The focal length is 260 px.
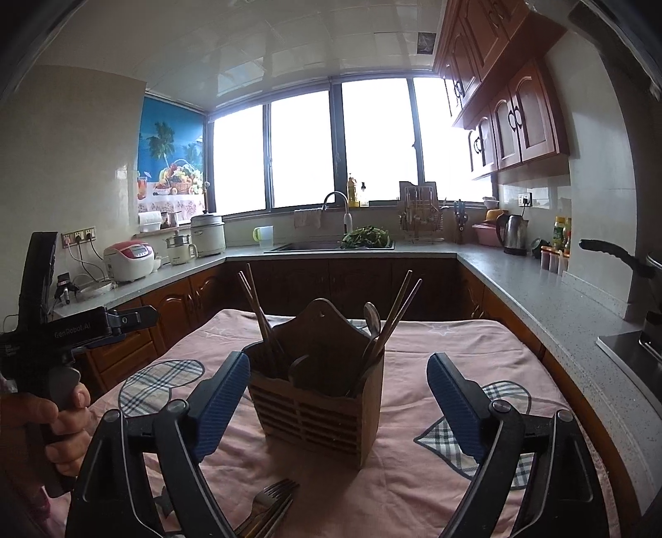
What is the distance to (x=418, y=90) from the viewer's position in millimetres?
1643

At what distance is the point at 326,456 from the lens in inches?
10.18

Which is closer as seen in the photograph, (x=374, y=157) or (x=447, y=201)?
(x=447, y=201)

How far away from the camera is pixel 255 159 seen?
2.128 metres

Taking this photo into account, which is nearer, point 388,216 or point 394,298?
point 394,298

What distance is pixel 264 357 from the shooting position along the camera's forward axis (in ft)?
0.931

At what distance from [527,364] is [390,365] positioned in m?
0.273

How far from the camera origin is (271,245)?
6.203 feet

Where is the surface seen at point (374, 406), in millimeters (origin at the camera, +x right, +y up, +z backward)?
(40, -130, -248)

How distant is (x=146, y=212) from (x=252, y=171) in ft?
3.574

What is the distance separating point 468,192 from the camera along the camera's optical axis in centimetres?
177.0

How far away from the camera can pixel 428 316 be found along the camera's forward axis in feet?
4.474

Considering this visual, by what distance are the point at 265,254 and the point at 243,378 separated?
57.82 inches

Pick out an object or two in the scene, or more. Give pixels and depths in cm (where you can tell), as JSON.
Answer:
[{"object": "sink", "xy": [331, 246]}, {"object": "pink tablecloth", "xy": [418, 480], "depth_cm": 21.2}, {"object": "spoon", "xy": [372, 318], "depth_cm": 24.7}, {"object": "wooden utensil caddy", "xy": [318, 385], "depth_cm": 25.1}, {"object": "kettle", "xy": [515, 231], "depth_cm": 113.3}]

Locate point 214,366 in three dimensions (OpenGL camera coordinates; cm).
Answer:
(-24.5, -16.6, -45.4)

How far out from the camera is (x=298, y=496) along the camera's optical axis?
0.665ft

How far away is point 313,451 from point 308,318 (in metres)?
0.168

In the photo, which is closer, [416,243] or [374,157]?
[416,243]
